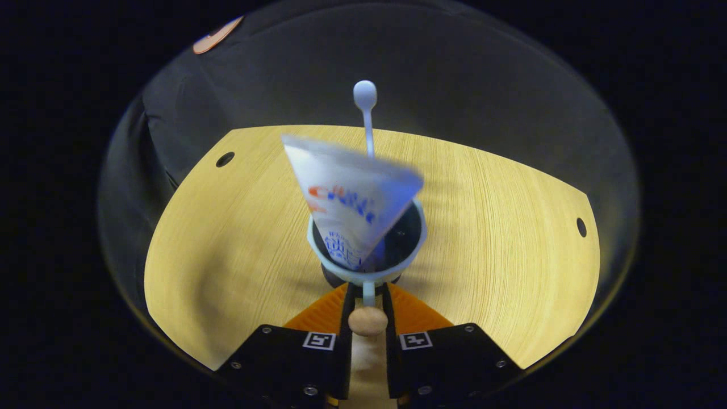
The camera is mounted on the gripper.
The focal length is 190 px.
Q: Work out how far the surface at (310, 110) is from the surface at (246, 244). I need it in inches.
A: The segment joining the surface at (310, 110) and the surface at (246, 244) has a length of 13.1 in.
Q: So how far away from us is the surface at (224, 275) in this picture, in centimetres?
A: The surface at (224, 275) appears at a camera distance of 20.8 cm.
